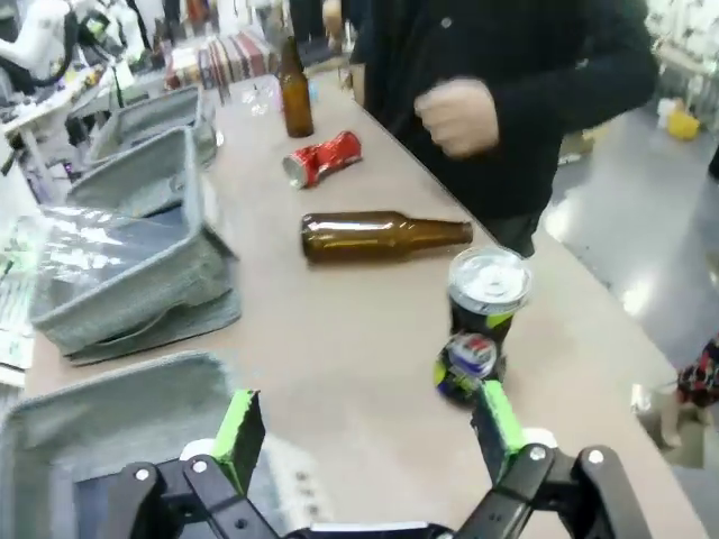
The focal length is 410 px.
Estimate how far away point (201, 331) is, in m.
0.392
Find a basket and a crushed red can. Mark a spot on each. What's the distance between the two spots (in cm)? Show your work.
Basket: at (143, 120), depth ≈ 79.2 cm
Crushed red can: at (310, 163), depth ≈ 56.8 cm
Difference across the image ≈ 47.0 cm
Depth difference = 79.2 − 56.8 = 22.4 cm
Total distance = √(difference across the image² + depth difference²) = √(47.0² + 22.4²) = 52.1 cm
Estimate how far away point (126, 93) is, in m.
1.793
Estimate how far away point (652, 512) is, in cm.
22.9
